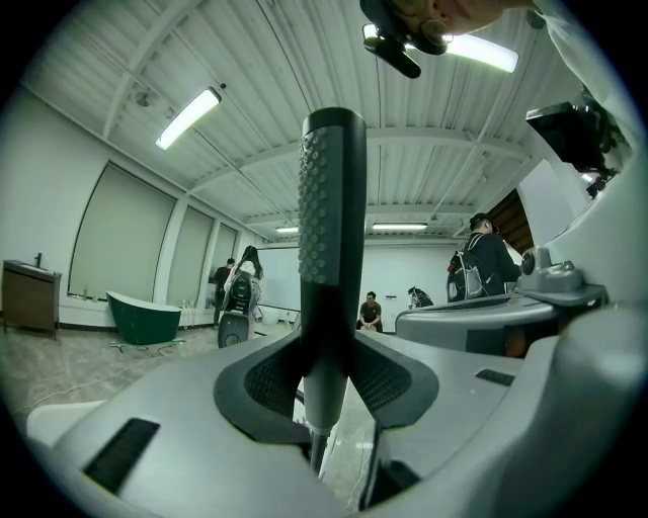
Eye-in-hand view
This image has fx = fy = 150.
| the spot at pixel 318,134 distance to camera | 64 millimeters |
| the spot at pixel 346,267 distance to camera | 72 millimeters |
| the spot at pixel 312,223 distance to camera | 71 millimeters |
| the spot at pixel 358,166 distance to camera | 66 millimeters |
